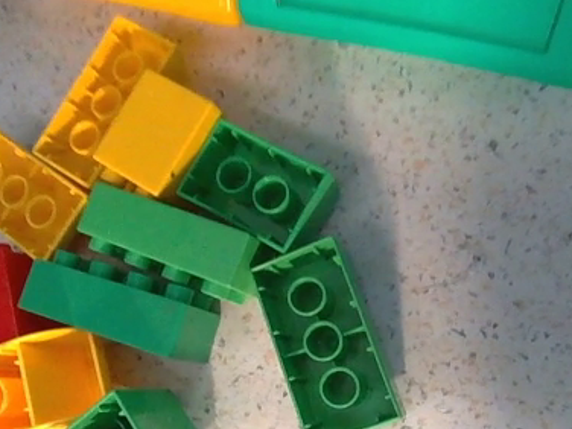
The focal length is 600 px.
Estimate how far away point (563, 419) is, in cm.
19.5
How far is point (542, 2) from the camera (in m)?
0.174
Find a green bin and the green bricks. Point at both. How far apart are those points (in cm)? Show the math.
Green bin: at (440, 2), depth ≈ 18.4 cm
Green bricks: at (326, 341), depth ≈ 20.1 cm
Difference in the image plane ≈ 11.3 cm
Depth difference = 20.1 − 18.4 = 1.7 cm
Straight-line distance = √(difference in the image plane² + depth difference²) = √(11.3² + 1.7²) = 11.4 cm
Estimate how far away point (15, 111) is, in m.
0.265
